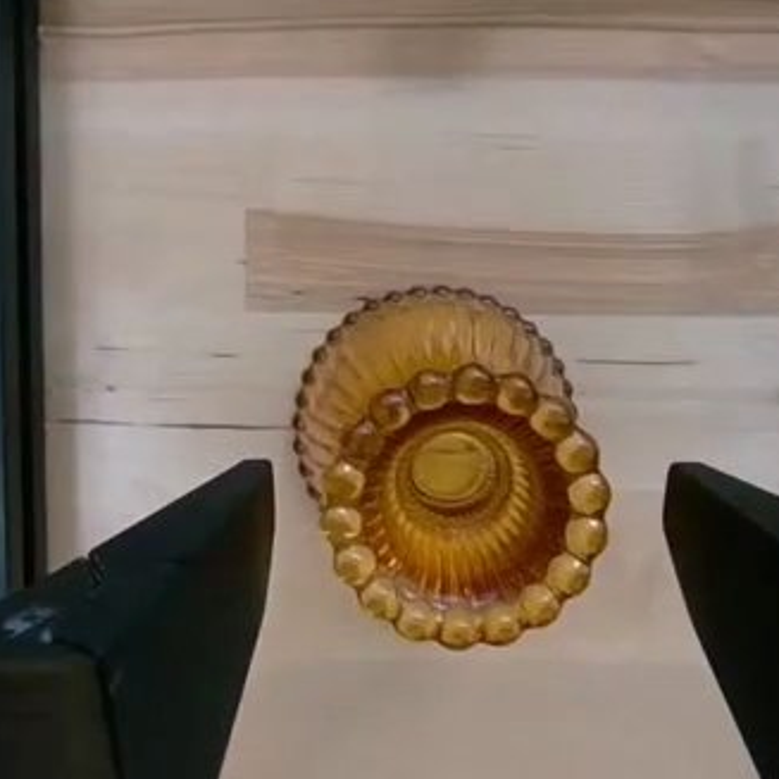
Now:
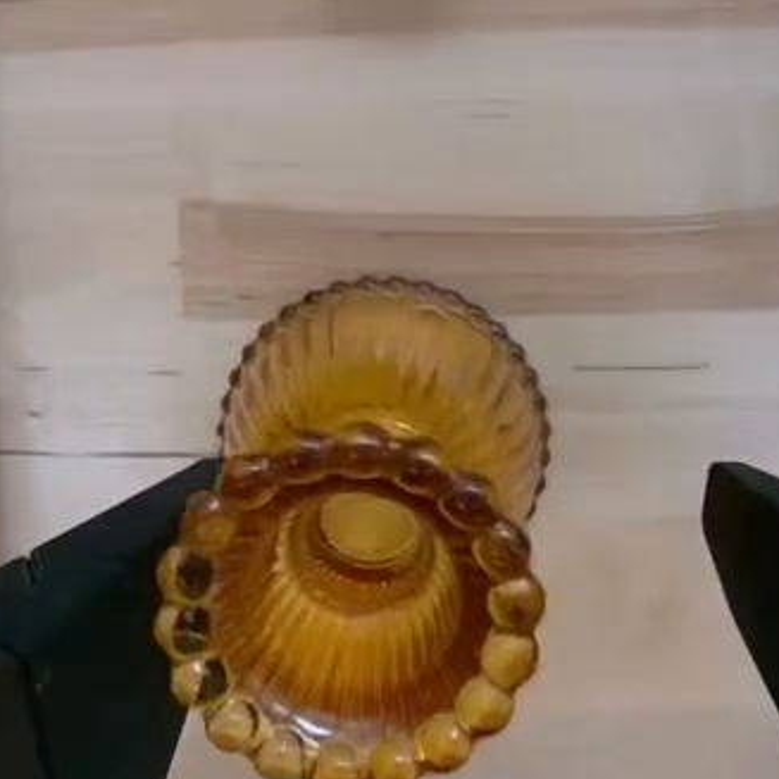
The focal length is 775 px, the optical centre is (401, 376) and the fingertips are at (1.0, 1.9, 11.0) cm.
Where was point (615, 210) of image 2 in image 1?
[613, 229]
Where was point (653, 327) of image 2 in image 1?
[643, 328]
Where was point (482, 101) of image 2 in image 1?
[501, 135]
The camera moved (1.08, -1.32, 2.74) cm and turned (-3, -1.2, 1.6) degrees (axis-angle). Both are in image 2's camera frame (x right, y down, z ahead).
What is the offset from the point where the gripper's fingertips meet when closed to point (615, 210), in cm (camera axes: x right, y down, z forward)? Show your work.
Match in image 1: (613, 229)
Lens distortion: small
Without the rotation = (613, 229) rotated by (3, 1.2, -1.6) degrees = (628, 179)
Parallax in y = 179 - 210 = -31 px
Pixels from centre = 179 - 376 = -197 px
Depth = (focal length · move down - pixels from centre · move ahead) / parallax = (775 · (-1.32) - (-197) · 2.74) / (-31) = (-1023 - (-539.78)) / (-31) = -483.22 / (-31) = 15.6 cm
Right of the camera = (x - centre x) · depth / focal length = (615 - 401) · 15.6 / 775 = 4.3 cm
Down from the camera = (y - centre y) · depth / focal length = (210 - 376) · 15.6 / 775 = -3.3 cm
From the fingertips = (right, down, depth) - fingertips = (4.3, -3.3, 15.6) - (1.0, 1.9, 11.0) = (3.3, -5.2, 4.6) cm
Would closing now pinch that exact spot? no
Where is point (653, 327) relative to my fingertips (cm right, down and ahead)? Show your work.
Match in image 1: (643, 328)
Lens distortion: small
Without the rotation = (643, 328) rotated by (3, 1.2, -1.6) degrees = (660, 280)
Parallax in y = 280 - 327 = -47 px
Pixels from centre = 280 - 376 = -96 px
Depth = (focal length · move down - pixels from centre · move ahead) / parallax = (775 · (-1.32) - (-96) · 2.74) / (-47) = (-1023 - (-263.04)) / (-47) = -759.96 / (-47) = 16.2 cm
Right of the camera = (x - centre x) · depth / focal length = (653 - 401) · 16.2 / 775 = 5.3 cm
Down from the camera = (y - centre y) · depth / focal length = (327 - 376) · 16.2 / 775 = -1.0 cm
From the fingertips = (right, down, depth) - fingertips = (5.3, -1.0, 16.2) - (1.0, 1.9, 11.0) = (4.3, -2.9, 5.2) cm
Would closing now pinch that exact spot? no
